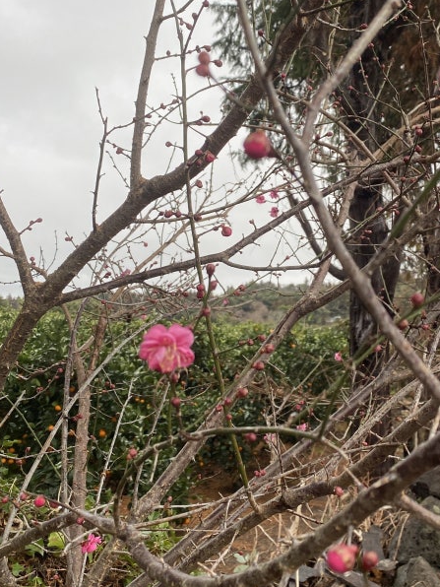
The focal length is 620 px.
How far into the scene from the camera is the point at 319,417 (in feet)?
16.9

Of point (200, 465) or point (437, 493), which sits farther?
point (200, 465)

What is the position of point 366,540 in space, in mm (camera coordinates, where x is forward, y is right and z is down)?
(3847, 906, 1506)

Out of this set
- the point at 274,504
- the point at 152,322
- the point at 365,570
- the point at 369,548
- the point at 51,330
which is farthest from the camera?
the point at 51,330

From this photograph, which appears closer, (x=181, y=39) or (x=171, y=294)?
(x=181, y=39)

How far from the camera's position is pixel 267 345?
2188 mm

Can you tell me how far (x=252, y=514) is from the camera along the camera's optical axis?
6.09 ft

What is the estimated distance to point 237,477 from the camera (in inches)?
242

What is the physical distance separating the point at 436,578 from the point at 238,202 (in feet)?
7.20

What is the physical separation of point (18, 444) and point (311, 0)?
3993 mm

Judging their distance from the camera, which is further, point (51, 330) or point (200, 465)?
point (200, 465)

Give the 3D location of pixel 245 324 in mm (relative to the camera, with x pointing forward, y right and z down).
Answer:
(9703, 413, 470)

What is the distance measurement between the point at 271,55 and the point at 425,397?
1.85m

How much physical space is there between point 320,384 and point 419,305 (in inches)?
266

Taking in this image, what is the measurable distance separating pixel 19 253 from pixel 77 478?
113cm

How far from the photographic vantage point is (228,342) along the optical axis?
7.14 m

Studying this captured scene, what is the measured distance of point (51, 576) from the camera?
2.90 metres

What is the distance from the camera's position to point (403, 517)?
13.4ft

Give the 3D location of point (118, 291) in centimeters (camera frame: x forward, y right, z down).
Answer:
(398, -63, -2)

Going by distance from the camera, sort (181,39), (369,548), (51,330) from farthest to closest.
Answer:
(51,330), (369,548), (181,39)

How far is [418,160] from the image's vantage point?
2173 millimetres

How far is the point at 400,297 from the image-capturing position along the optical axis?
7.17 metres

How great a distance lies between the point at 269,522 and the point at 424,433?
1407 mm
